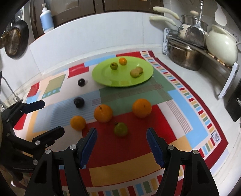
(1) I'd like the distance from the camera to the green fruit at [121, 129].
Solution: 6.4 inches
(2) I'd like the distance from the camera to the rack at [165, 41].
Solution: 14.9 inches
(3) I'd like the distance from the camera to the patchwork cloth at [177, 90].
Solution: 9.7 inches
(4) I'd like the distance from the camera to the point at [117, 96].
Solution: 9.8 inches
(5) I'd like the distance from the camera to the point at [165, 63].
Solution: 14.6 inches
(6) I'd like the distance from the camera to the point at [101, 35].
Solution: 13.1 inches
